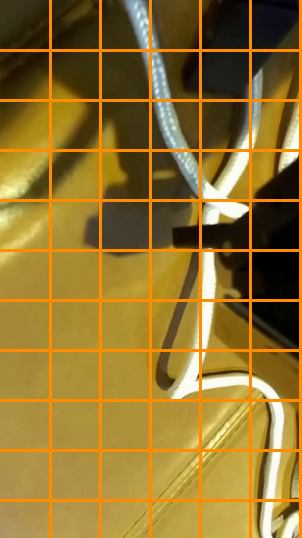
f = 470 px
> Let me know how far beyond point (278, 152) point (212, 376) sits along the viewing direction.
Approximately 3.5 cm
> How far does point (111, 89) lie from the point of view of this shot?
Approximately 15.8 cm
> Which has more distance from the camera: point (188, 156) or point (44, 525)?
Point (44, 525)
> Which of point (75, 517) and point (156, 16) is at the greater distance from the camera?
Point (75, 517)
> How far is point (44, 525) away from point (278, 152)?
Approximately 20.0 cm
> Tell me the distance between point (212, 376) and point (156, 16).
Approximately 16.5 cm
